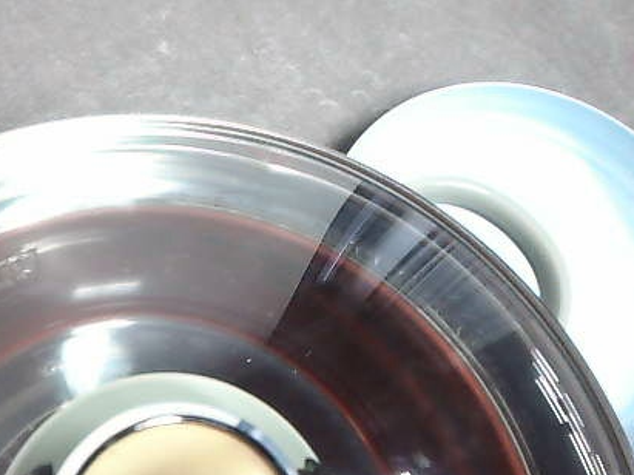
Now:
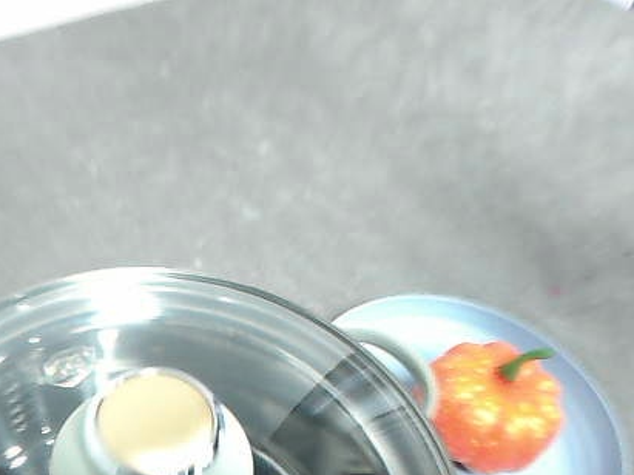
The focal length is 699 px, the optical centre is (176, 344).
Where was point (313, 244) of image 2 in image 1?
[322, 5]
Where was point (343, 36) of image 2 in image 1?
out of view
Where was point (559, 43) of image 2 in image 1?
out of view
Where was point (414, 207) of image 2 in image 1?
out of view
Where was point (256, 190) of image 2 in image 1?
out of view
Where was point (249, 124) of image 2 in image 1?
out of view
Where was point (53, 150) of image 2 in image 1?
out of view
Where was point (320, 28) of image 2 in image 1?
out of view
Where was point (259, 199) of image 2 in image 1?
out of view
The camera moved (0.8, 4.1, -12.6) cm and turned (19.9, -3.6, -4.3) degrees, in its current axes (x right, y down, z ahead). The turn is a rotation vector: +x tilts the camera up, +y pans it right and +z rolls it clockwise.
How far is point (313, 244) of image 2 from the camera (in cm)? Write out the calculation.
Match in image 1: (322, 5)
Lens distortion: small
Corrected for the turn = (322, 5) rotated by (-19.9, 3.6, 4.3) degrees = (367, 280)
Shift in x = 367 − 313 = 54 px
Pixels from centre = 367 − 176 = 191 px
Depth = (focal length × move right − pixels from centre × move ahead) ÷ shift = (699 × 0.8 − 191 × (-12.6)) ÷ 54 = (559.2 − (-2406.6)) ÷ 54 = 2965.8 ÷ 54 = 54.9 cm
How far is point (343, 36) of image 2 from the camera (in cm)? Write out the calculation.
Match in image 1: out of view, so can't triangulate
Depth ≈ 75.3 cm
